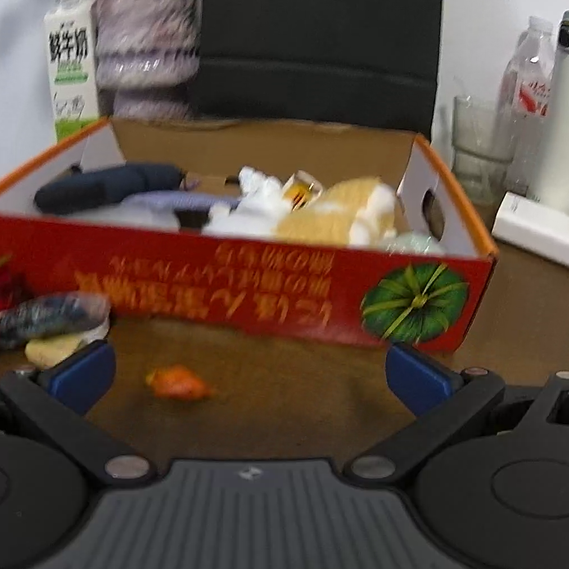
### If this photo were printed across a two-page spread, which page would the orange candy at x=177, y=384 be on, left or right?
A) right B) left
B

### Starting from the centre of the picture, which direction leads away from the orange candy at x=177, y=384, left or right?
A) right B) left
A

